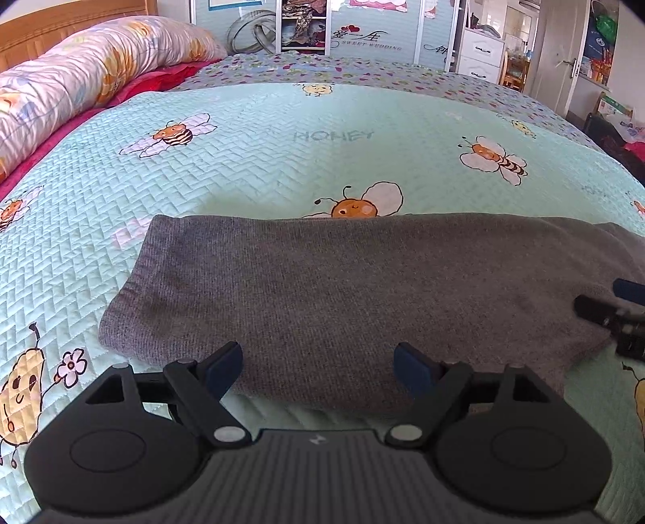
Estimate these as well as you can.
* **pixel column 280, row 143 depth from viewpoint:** 16 inches.
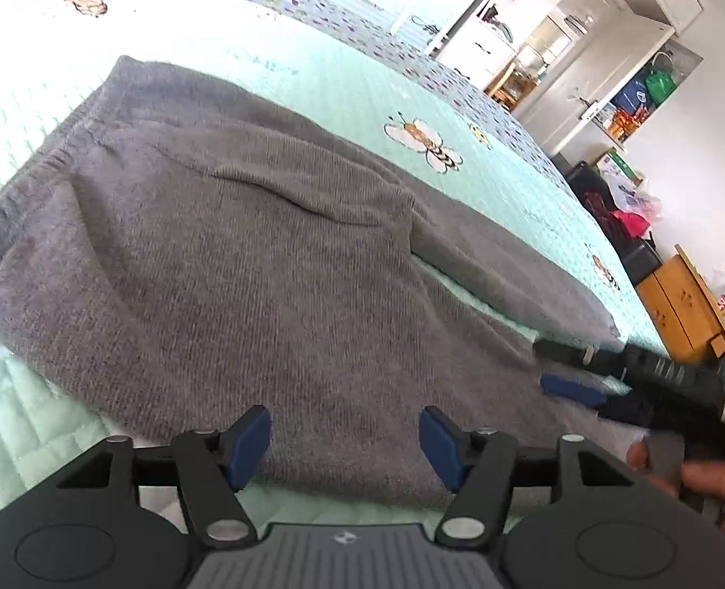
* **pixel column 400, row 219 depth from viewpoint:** 12 inches.
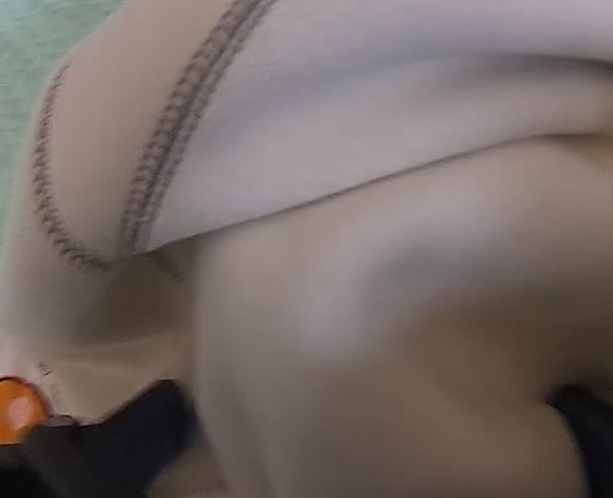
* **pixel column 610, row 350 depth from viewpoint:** 4 inches.
